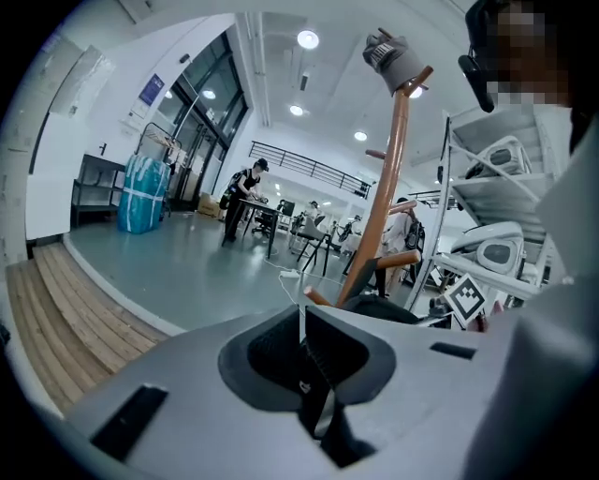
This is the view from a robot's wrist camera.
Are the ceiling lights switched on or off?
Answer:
Switched on
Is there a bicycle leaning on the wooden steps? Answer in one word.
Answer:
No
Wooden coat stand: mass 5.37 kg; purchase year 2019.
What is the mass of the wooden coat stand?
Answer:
5.37 kg
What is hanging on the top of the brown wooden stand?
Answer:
A grey cap is on top of the wooden stand.
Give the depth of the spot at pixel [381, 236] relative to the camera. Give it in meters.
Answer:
0.23 m.
